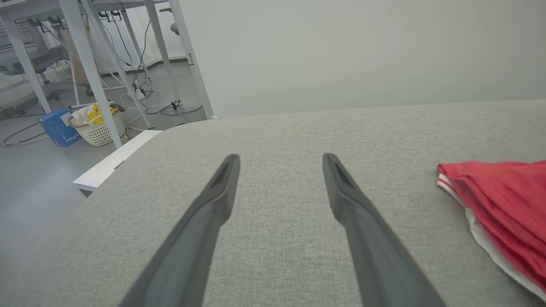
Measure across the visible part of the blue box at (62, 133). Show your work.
Real size: about 23.6 cm
Edge pixels: (52, 111), (68, 146)
Apparent size = sqrt((68 - 52)^2 + (146 - 111)^2) = 38 px
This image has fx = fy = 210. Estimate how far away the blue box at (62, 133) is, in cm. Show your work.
Distance from the camera = focal length * real size / apparent size = 210 * 23.6 / 38 = 130.4 cm
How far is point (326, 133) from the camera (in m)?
0.335
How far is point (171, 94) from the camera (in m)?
1.805
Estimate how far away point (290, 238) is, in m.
0.200
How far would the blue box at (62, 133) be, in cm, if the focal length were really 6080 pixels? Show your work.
Distance from the camera = focal length * real size / apparent size = 6080 * 23.6 / 38 = 3776.0 cm
